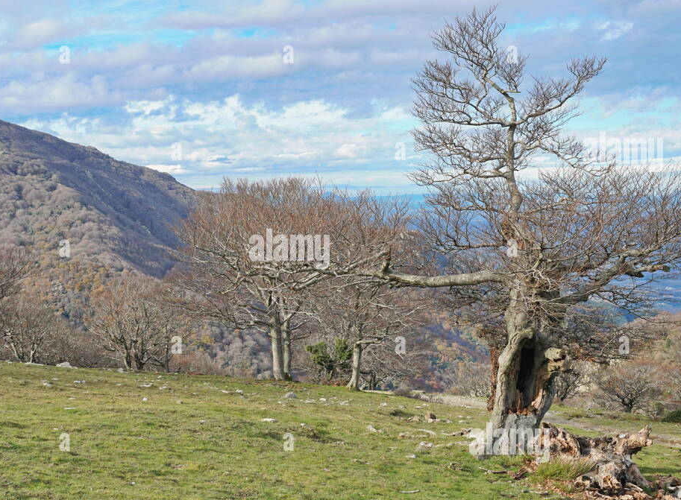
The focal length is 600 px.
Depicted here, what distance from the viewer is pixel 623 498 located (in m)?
13.0

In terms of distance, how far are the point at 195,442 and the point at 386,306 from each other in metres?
6.27

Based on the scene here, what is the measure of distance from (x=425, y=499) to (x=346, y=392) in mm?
20433

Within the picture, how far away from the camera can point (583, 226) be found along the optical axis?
14.1 m

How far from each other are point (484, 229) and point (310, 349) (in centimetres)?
2998

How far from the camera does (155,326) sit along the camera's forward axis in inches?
1795

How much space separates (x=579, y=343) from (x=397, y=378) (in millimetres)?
33112

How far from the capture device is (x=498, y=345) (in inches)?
770

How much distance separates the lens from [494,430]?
16.6m

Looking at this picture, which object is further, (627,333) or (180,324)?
(180,324)

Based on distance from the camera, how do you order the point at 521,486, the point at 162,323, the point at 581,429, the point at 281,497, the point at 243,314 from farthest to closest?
the point at 162,323, the point at 243,314, the point at 581,429, the point at 521,486, the point at 281,497

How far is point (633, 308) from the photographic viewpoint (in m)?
17.1

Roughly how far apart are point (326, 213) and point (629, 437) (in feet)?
63.7

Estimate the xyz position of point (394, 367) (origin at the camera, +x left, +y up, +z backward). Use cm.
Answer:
(-406, -904, -4577)

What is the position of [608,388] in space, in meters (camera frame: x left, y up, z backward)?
(-20.77, -10.88, -47.99)

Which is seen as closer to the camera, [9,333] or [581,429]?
[581,429]

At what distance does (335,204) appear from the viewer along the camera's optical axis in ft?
125

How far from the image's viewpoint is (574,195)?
1632 centimetres

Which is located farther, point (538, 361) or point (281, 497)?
point (538, 361)

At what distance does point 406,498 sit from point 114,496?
5809mm

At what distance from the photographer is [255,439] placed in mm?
16435

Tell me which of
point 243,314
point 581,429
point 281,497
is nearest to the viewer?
point 281,497

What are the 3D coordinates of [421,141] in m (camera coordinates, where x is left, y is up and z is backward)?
(-2.27, 3.06, -17.39)
